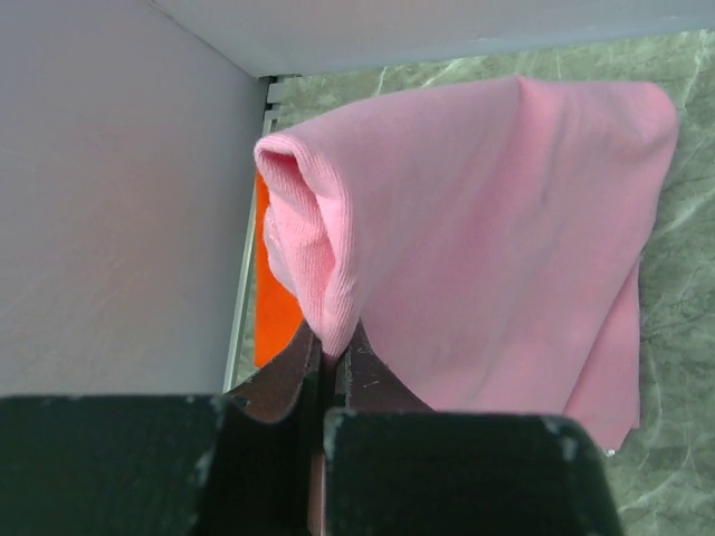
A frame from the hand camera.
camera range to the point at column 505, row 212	196 millimeters.
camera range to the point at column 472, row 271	185 millimeters.
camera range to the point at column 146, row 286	405 millimeters.
